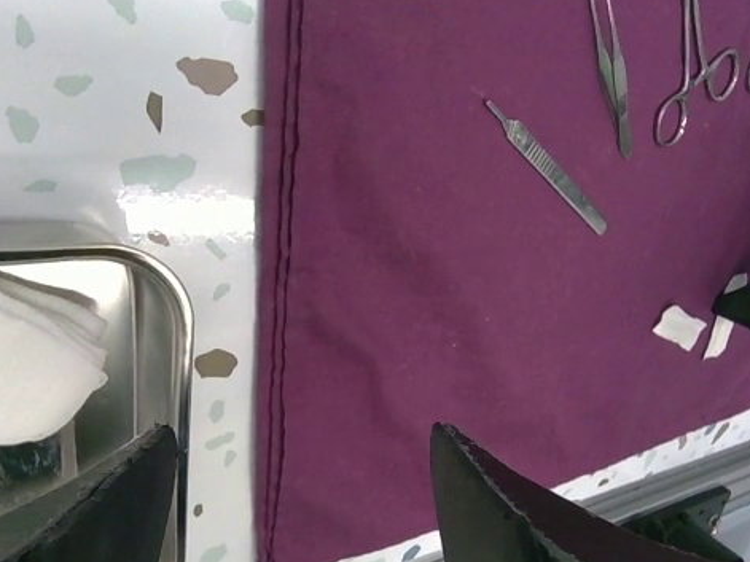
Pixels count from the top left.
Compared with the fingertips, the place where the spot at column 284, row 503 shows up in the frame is lower.
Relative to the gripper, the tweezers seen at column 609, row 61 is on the right.
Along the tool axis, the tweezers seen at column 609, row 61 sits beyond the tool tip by 0.21 m.
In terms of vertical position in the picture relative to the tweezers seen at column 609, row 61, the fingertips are further down.
